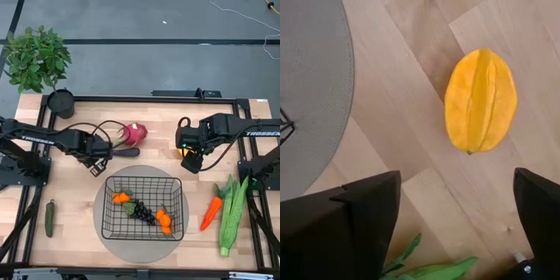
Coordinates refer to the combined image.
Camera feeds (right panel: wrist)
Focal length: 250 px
Prompt: Width of the yellow star fruit at pixel (481,102) please. In cm, please. No need to be exact.
Response: 7

